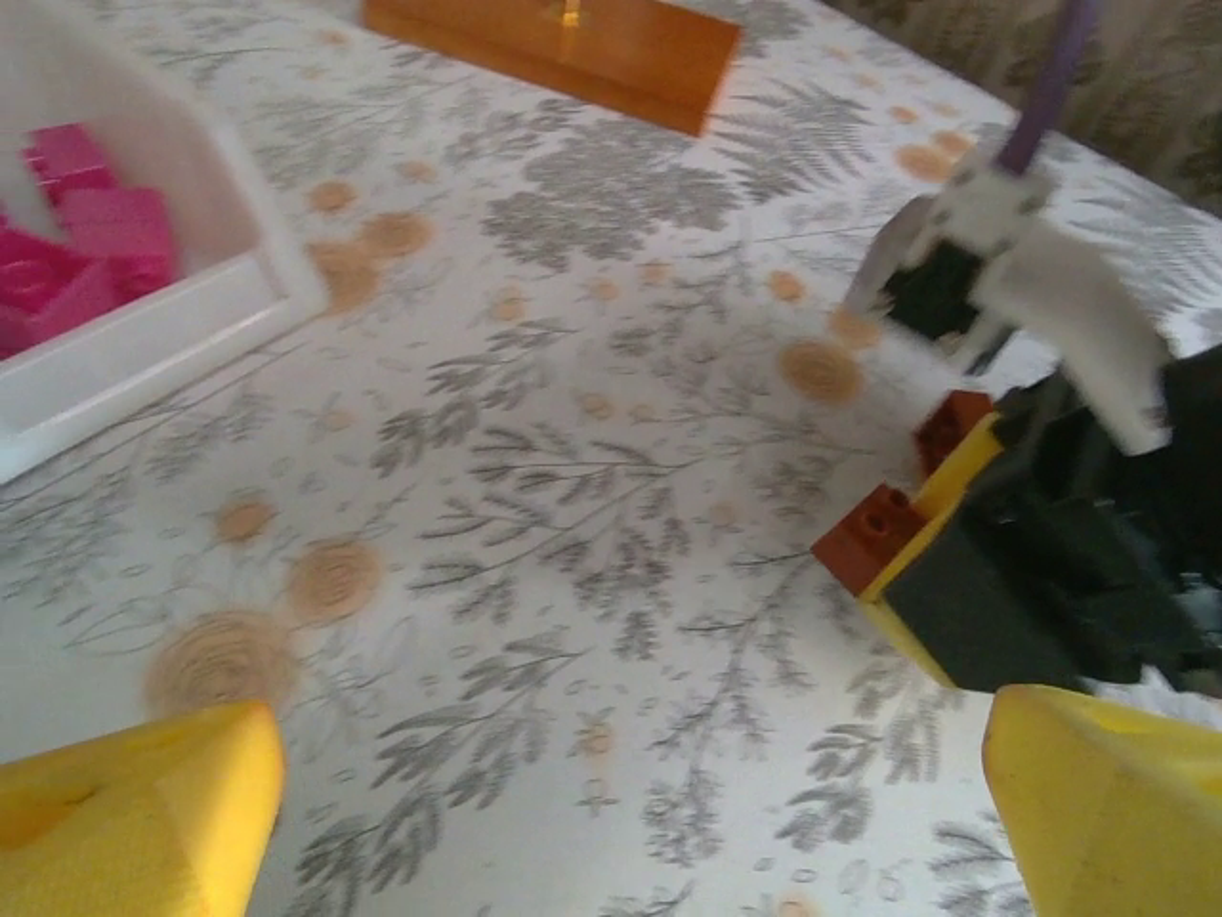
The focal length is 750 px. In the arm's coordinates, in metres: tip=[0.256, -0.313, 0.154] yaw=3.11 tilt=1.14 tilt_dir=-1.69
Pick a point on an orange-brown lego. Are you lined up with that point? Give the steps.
Orange-brown lego: at (867, 539)
Where the gripper would land if lowered vertically: (542, 901)
Offset right in the image: about 0.098 m
Offset up in the image: about 0.101 m
Image right, in the arm's axes = (cos(yaw), sin(yaw)) = (cos(3.11), sin(3.11)) = (-1.000, 0.032)
Image up, in the arm's axes = (-sin(yaw), cos(yaw)) = (-0.032, -1.000)
Move = offset right * image right + offset up * image up = 0.098 * (-1.000, 0.032) + 0.101 * (-0.032, -1.000) = (-0.101, -0.098) m
New position = tip + move = (0.256, -0.313) + (-0.101, -0.098) = (0.155, -0.411) m
Length of the move = sqrt((-0.101)^2 + (-0.098)^2) = 0.141 m
Lined up (within 0.02 m)? 0.141 >= 0.02, so no
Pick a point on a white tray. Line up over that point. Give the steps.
White tray: at (249, 285)
Where the gripper would land if lowered vertically: (542, 901)
Offset right in the image: about -0.116 m
Offset up in the image: about 0.173 m
Image right, in the arm's axes = (cos(yaw), sin(yaw)) = (cos(3.11), sin(3.11)) = (-1.000, 0.032)
Image up, in the arm's axes = (-sin(yaw), cos(yaw)) = (-0.032, -1.000)
Move = offset right * image right + offset up * image up = -0.116 * (-1.000, 0.032) + 0.173 * (-0.032, -1.000) = (0.110, -0.177) m
New position = tip + move = (0.256, -0.313) + (0.110, -0.177) = (0.366, -0.490) m
Length of the move = sqrt(0.110^2 + (-0.177)^2) = 0.208 m
Already lined up (within 0.02 m)? 0.208 >= 0.02, so no
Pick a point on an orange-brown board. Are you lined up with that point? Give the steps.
Orange-brown board: at (642, 58)
Where the gripper would land if lowered vertically: (542, 901)
Offset right in the image: about 0.030 m
Offset up in the image: about 0.434 m
Image right, in the arm's axes = (cos(yaw), sin(yaw)) = (cos(3.11), sin(3.11)) = (-1.000, 0.032)
Image up, in the arm's axes = (-sin(yaw), cos(yaw)) = (-0.032, -1.000)
Move = offset right * image right + offset up * image up = 0.030 * (-1.000, 0.032) + 0.434 * (-0.032, -1.000) = (-0.044, -0.433) m
New position = tip + move = (0.256, -0.313) + (-0.044, -0.433) = (0.212, -0.746) m
Length of the move = sqrt((-0.044)^2 + (-0.433)^2) = 0.435 m
Lined up (within 0.02 m)? 0.435 >= 0.02, so no
